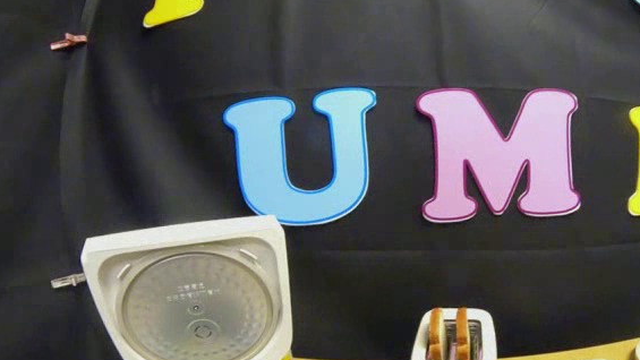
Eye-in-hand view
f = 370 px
> For the surface at [351, 206] and the surface at [119, 257], how much farther from the camera is the first?
Around 39.4 centimeters, I think.
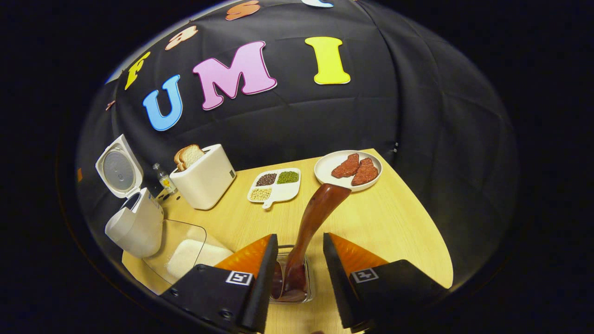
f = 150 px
> For the surface at [232, 75] and the wooden spoon at pixel [315, 218], how much farther from the camera is the first?
Around 31.9 centimeters, I think.
